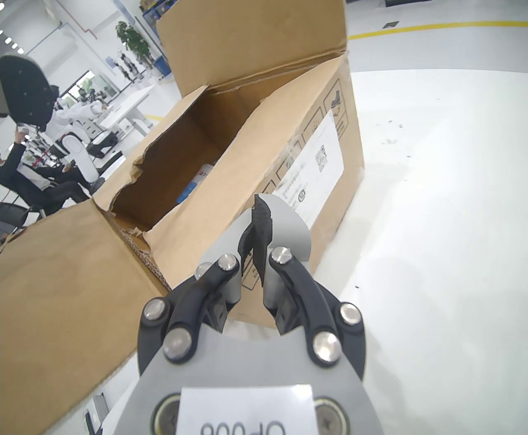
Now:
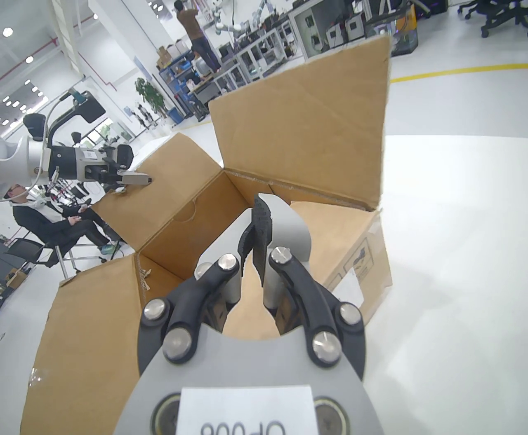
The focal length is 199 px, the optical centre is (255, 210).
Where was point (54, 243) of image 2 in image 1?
[38, 206]
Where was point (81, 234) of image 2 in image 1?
[67, 197]
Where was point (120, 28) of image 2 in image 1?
out of view
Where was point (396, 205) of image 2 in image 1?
[456, 157]
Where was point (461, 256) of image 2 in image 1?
out of view
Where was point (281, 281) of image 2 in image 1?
on the gripper
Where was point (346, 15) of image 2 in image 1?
out of view
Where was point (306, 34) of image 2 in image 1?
out of view
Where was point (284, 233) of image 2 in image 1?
moved
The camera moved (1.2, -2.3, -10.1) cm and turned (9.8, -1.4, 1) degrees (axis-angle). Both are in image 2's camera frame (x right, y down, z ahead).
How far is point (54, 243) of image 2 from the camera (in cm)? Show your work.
Same point in image 1: (38, 206)
Lens distortion: too large to triangulate
Depth ~ 192.7 cm
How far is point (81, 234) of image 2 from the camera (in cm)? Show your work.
Same point in image 1: (67, 197)
Lens distortion: too large to triangulate
Depth ~ 209.6 cm
